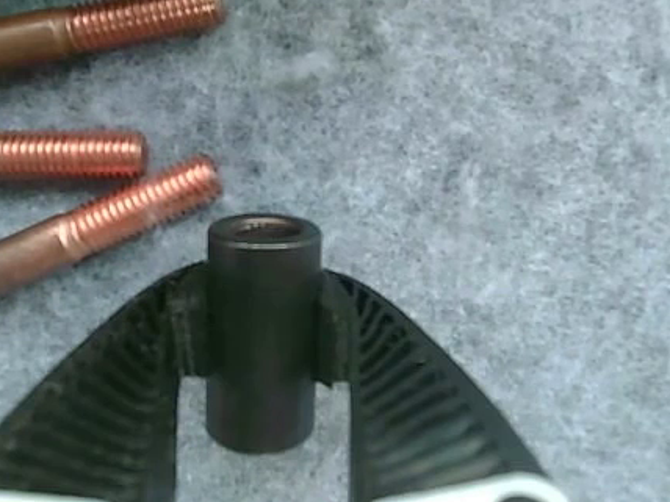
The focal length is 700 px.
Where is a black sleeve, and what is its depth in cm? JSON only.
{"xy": [262, 324], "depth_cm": 11.2}
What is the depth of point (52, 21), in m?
0.131
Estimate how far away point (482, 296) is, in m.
0.139
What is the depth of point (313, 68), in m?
0.138
